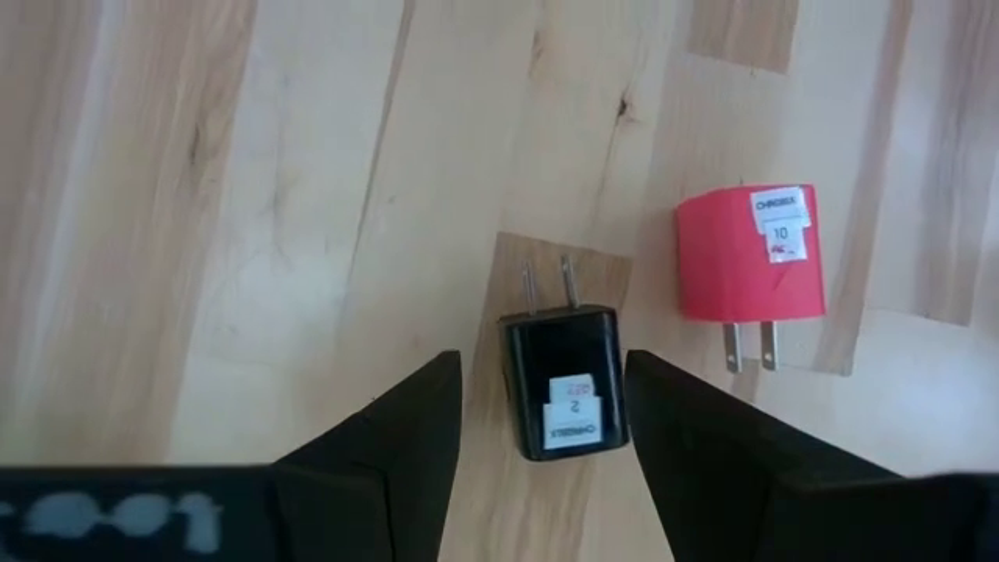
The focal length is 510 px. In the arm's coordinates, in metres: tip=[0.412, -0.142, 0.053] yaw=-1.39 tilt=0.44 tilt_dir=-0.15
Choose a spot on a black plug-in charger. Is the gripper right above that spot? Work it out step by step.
Black plug-in charger: pixel (559, 341)
Spot straight below the gripper: (526, 363)
Gap right in the picture ~ 0.009 m
Gap up in the picture ~ 0.005 m
Picture right, in the arm's axes = (cos(yaw), sin(yaw)) = (cos(-1.39), sin(-1.39)) = (0.180, -0.984)
Picture up, in the arm's axes = (-sin(yaw), cos(yaw)) = (0.984, 0.180)
Move = gap right * picture right + gap up * picture up = 0.009 * (0.180, -0.984) + 0.005 * (0.984, 0.180) = (0.007, -0.008) m
New position = tip + move = (0.412, -0.142) + (0.007, -0.008) = (0.419, -0.150) m
Distance to move = sqrt(0.007**2 + (-0.008)**2) = 0.011 m
Lined up (within 0.02 m)? 0.011 < 0.02, so yes
